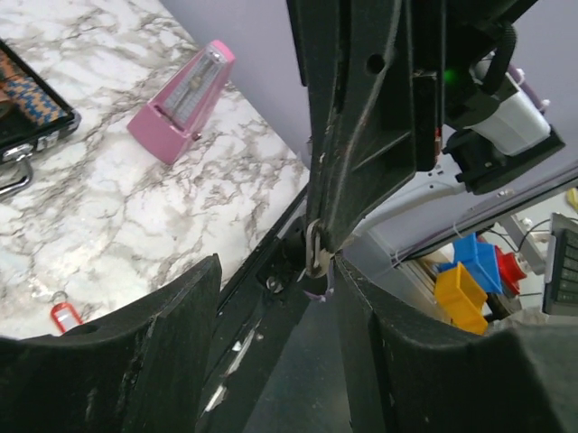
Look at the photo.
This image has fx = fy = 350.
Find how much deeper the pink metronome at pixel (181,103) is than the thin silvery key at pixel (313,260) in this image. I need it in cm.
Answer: That's about 39.2 centimeters.
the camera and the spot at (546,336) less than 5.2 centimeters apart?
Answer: Yes.
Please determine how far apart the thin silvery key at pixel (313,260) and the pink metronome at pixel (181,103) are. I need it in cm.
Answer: Roughly 47.3 centimeters.
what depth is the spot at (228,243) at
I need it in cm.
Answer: I'd estimate 60.6 centimeters.
